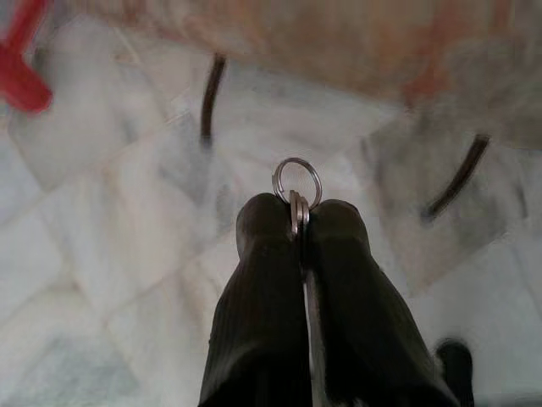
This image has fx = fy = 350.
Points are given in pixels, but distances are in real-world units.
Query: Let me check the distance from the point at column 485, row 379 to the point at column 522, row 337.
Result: approximately 10.2 centimetres
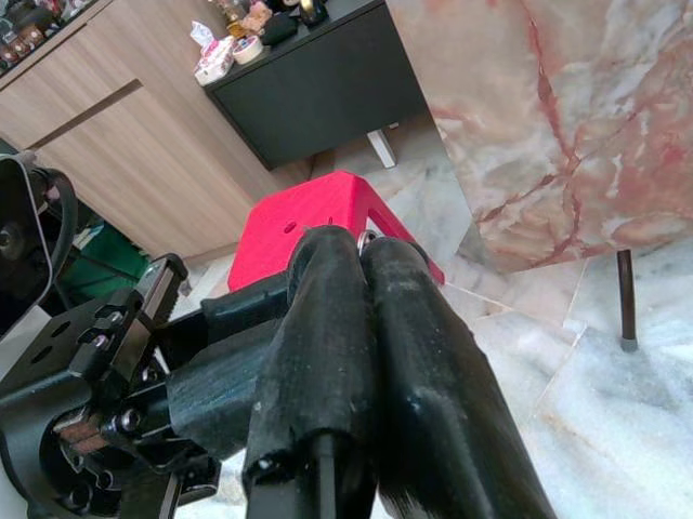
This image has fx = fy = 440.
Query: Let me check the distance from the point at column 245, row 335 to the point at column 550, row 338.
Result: approximately 92.2 centimetres
